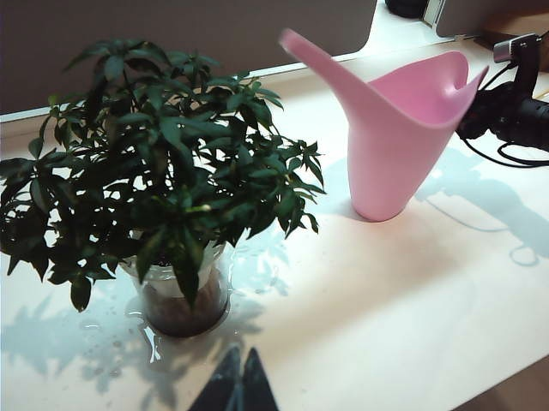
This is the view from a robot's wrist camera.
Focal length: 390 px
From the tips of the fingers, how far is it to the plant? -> 6.0 inches
